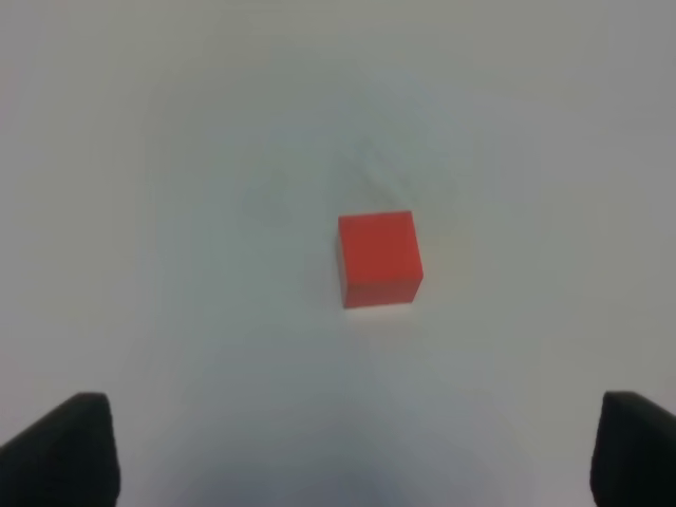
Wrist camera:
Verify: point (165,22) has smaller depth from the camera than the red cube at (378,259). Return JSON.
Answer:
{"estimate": false}
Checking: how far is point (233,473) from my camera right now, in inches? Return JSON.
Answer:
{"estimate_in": 12.5}
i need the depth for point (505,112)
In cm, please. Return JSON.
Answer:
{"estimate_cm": 43.3}
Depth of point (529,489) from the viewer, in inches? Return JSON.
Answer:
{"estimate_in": 12.7}
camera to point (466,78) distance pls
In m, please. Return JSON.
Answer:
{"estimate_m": 0.445}
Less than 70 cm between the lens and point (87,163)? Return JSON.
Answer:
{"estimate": true}
